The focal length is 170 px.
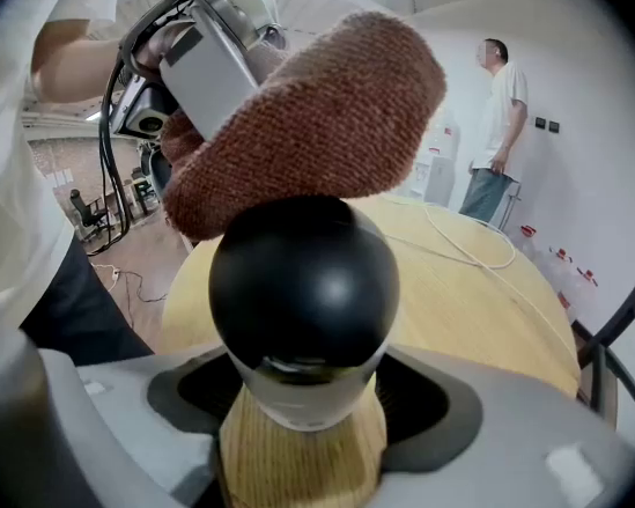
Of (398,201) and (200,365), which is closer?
(200,365)

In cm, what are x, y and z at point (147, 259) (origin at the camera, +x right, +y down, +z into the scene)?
(-192.5, 5.5, 149.3)

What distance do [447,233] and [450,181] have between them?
63.37 inches

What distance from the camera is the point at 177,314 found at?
139mm

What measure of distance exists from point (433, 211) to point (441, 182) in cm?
142.2

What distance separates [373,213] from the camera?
33.1 cm

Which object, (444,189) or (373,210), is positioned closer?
(373,210)

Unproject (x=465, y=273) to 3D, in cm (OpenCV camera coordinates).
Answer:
(18.2, 2.3, 18.1)

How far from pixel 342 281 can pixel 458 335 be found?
13.9cm

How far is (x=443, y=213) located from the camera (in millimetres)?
344

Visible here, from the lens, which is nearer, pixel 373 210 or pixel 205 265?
pixel 205 265

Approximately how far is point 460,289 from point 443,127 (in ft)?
5.55

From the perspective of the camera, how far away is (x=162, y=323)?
12.9cm

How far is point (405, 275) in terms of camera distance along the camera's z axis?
180 millimetres

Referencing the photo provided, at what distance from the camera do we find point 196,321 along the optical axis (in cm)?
13.4

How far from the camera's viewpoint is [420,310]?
0.14 metres

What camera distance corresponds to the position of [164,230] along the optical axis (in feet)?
6.86

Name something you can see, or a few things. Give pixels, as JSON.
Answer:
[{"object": "brown knitted cloth", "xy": [319, 110]}, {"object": "person", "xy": [497, 127]}]
